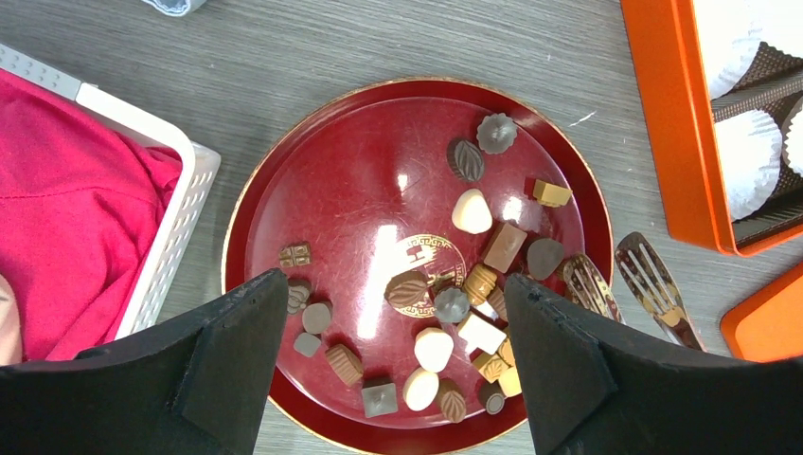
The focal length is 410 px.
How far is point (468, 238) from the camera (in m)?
0.33
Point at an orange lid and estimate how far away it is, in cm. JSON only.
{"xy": [762, 324], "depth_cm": 38.0}
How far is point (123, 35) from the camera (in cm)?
27.7
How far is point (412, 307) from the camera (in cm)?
33.7
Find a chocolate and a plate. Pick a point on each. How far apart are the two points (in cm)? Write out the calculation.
Chocolate: at (344, 362), depth ≈ 31.7 cm
Plate: at (352, 190), depth ≈ 31.4 cm
Difference across the image ≈ 13.3 cm
Depth difference = 31.7 − 31.4 = 0.3 cm
Distance = √(difference across the image² + depth difference²) = √(13.3² + 0.3²) = 13.3 cm
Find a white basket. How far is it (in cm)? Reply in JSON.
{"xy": [126, 118], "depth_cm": 21.2}
